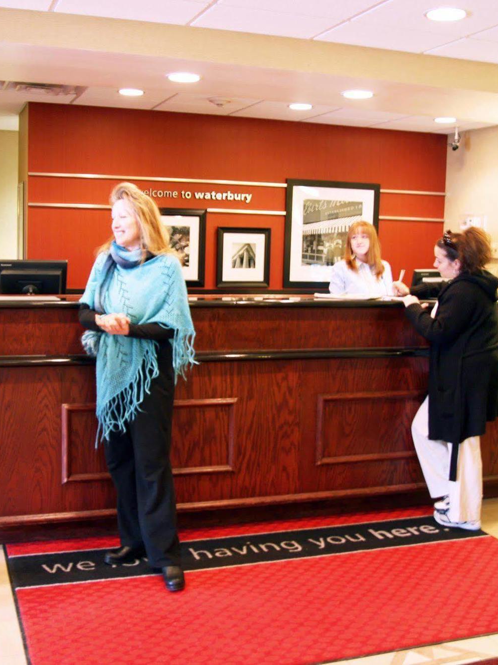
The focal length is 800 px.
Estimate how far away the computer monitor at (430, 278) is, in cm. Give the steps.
Opposite edges: (411, 283), (444, 279)
Physical size ≈ 23.0 cm
Size in pixels = sqrt((444 - 411)^2 + (283 - 279)^2) = 33 px
Depth = focal length * physical size / size in pixels = 800 * 23.0 / 33 = 557.6 cm
